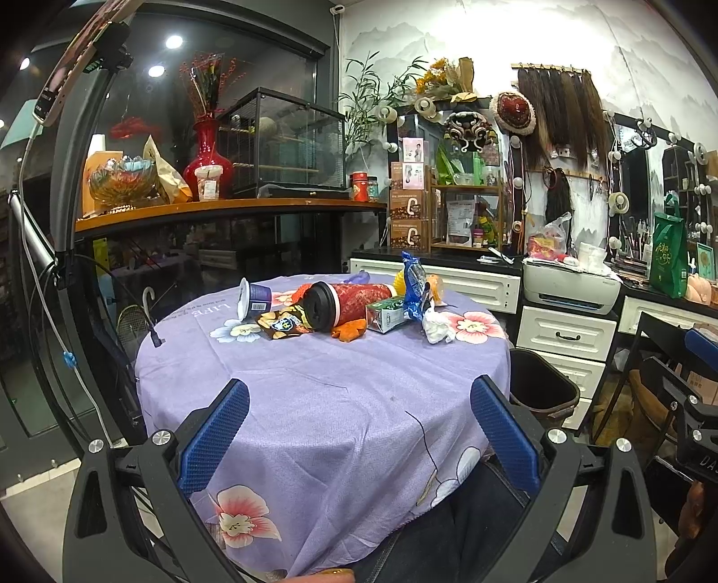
Tell me how far into the scene the crumpled white tissue located at x=436, y=328 sits, measured from the camera. I need it in cm.
42.4 cm
What's the camera depth reading for the tipped yogurt cup located at x=254, y=299 (cm)?
52.7 cm
Find the distance between the black lid located at x=319, y=306 and the camera. I need it in cm.
45.8 cm
Depth of the spot at pixel x=498, y=479 from the viewer (cm)?
33.1 cm
Would the spot at pixel x=343, y=327 be farther from the viewpoint than the round table located at x=323, y=404?
Yes
Depth-wise, which is further back, the spot at pixel x=196, y=235 or the orange scrap located at x=351, y=332?
The spot at pixel x=196, y=235
